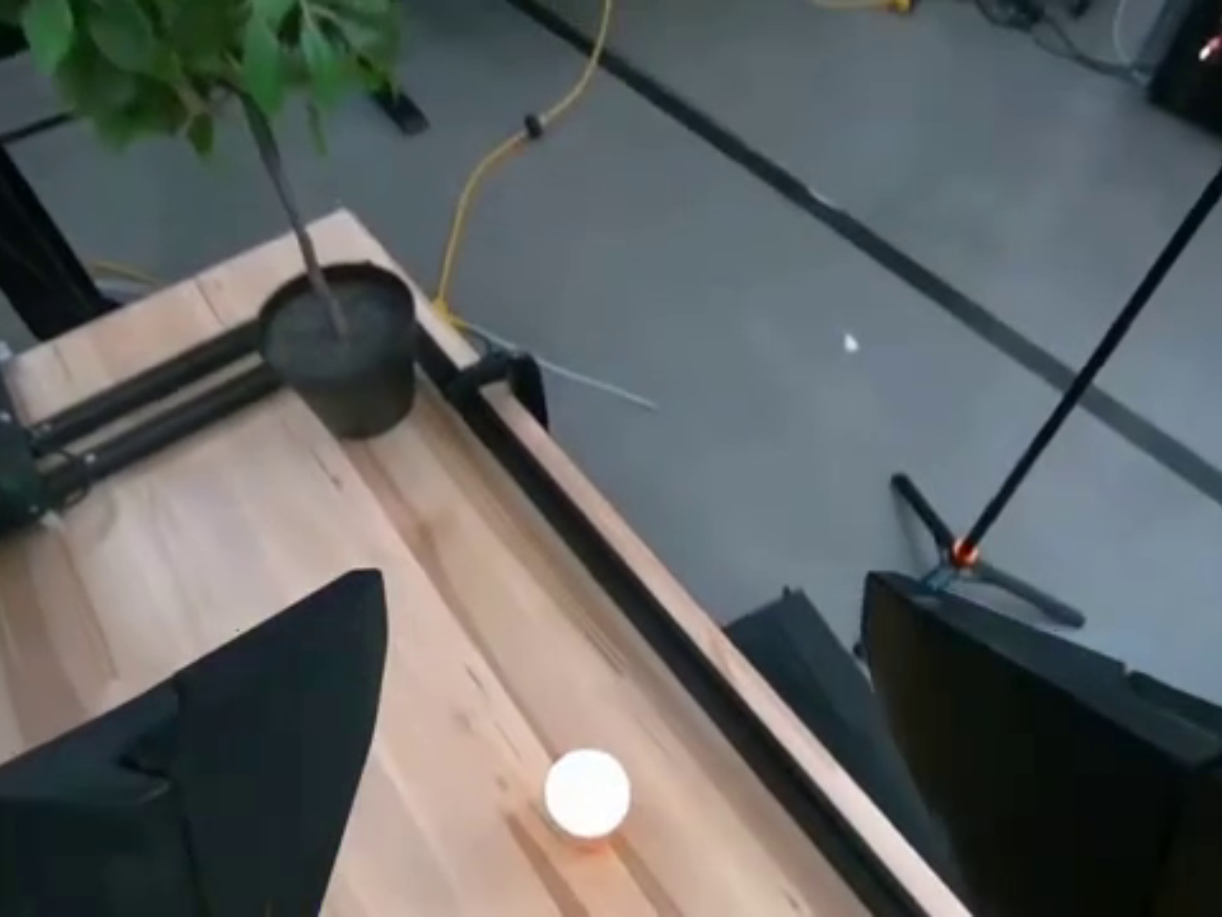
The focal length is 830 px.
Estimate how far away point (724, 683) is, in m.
0.523
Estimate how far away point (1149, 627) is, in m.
1.422
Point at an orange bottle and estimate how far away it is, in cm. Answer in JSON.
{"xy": [589, 790], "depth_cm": 44.0}
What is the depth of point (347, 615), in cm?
9.0
